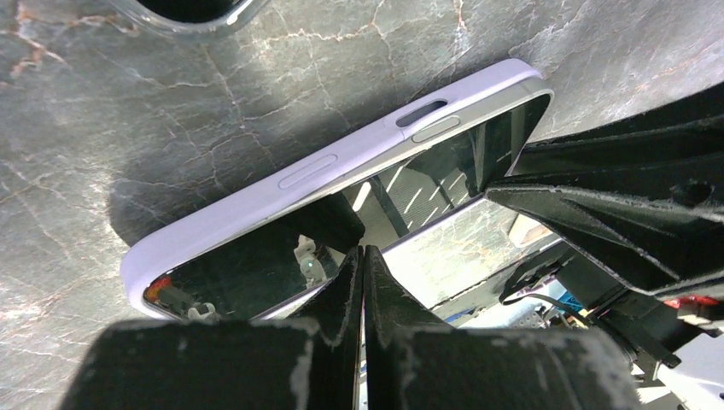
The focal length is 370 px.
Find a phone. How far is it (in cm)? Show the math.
Position in the image: (242, 260)
Edges: (143, 311), (545, 108)
Span in pixels = √((545 − 143)² + (311 − 108)²) = 450 px
Real span ≈ 14.8 cm
Depth = focal length × real span / span in pixels = 370 × 14.8 / 450 = 12.2 cm
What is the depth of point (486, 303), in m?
0.434
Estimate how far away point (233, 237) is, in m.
0.098
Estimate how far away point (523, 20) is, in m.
0.121
